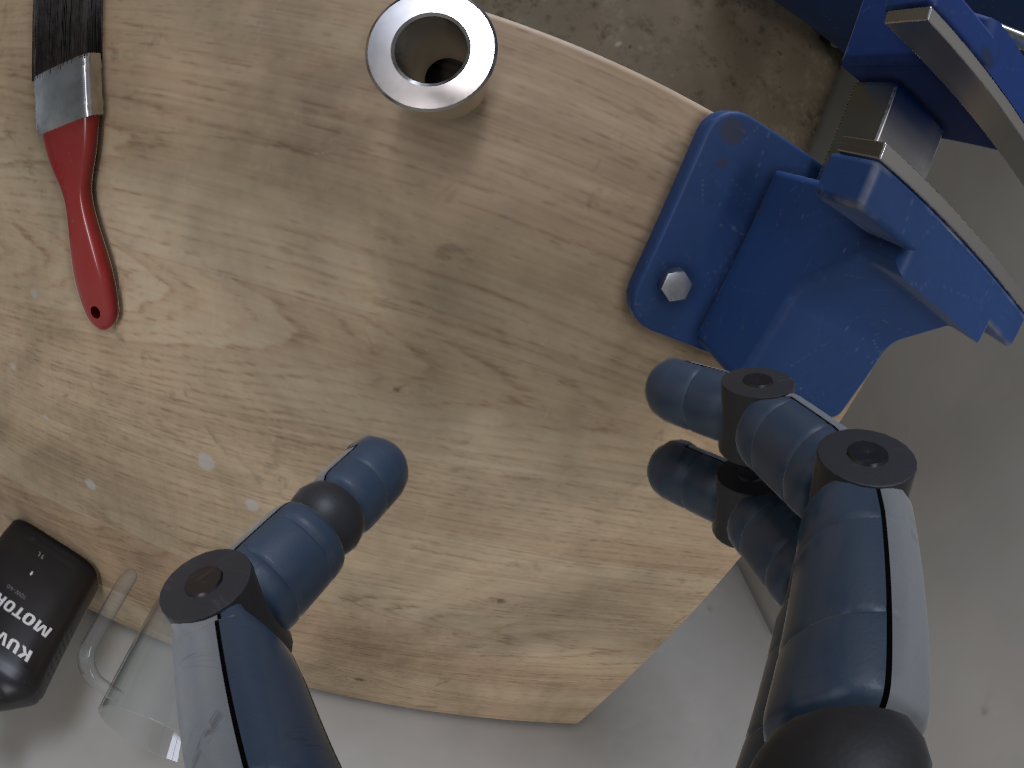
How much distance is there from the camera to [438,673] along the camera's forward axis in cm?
44.7

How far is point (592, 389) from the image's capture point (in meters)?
0.300

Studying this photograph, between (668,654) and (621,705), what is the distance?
14.4cm

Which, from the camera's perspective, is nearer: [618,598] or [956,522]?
[618,598]

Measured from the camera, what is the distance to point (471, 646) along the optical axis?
1.391ft

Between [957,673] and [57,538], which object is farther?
[957,673]

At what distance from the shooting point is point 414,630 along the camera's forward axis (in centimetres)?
40.7

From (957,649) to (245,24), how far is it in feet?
3.134

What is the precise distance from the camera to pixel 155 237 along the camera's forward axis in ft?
0.761

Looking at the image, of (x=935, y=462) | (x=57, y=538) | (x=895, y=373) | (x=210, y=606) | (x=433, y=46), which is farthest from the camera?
(x=895, y=373)

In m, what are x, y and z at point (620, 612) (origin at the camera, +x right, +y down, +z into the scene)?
(0.097, 0.204, 0.414)

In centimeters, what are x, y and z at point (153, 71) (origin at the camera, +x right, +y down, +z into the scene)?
(-19.3, -16.8, 18.7)

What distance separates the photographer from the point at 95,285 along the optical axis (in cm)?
22.5

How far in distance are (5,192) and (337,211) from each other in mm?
254

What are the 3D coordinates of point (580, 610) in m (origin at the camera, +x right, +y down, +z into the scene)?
(0.059, 0.196, 0.406)

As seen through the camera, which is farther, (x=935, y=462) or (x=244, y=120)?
(x=935, y=462)

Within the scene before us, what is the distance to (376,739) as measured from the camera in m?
0.442

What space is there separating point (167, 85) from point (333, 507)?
25.3cm

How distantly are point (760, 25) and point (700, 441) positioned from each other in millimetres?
1142

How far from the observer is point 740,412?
9.4 centimetres

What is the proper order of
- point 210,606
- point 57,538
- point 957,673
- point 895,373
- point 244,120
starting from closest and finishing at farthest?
point 210,606 → point 244,120 → point 57,538 → point 957,673 → point 895,373

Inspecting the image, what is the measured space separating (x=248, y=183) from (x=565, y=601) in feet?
1.253

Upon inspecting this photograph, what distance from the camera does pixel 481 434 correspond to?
310mm
